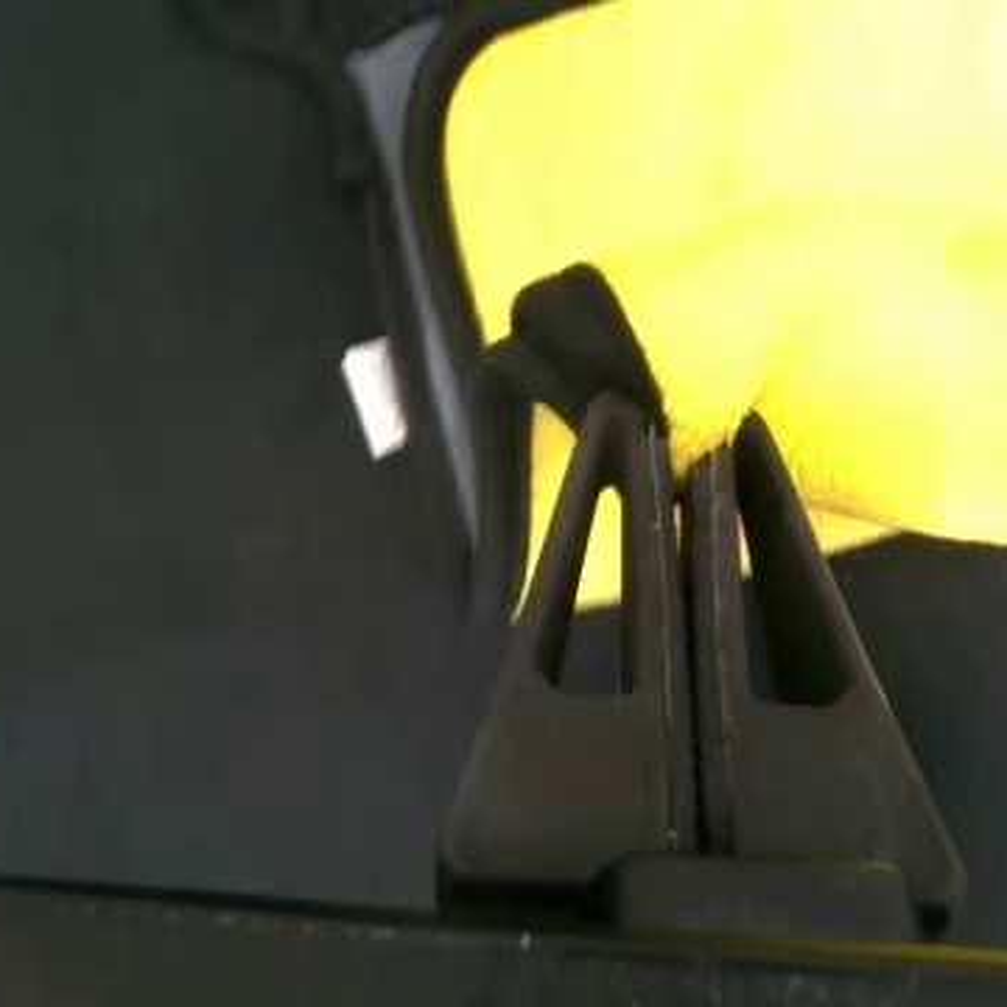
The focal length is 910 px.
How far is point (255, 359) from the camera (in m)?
0.216
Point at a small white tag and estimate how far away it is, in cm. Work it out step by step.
Location: (367, 365)
Edges: (362, 344), (388, 450)
Size in the image = √((388 − 362)² + (450 − 344)²) = 109 px
Physical size ≈ 2.7 cm
Depth = focal length × physical size / size in the image = 910 × 2.7 / 109 = 22.5 cm
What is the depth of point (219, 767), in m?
0.214
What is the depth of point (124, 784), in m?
0.211
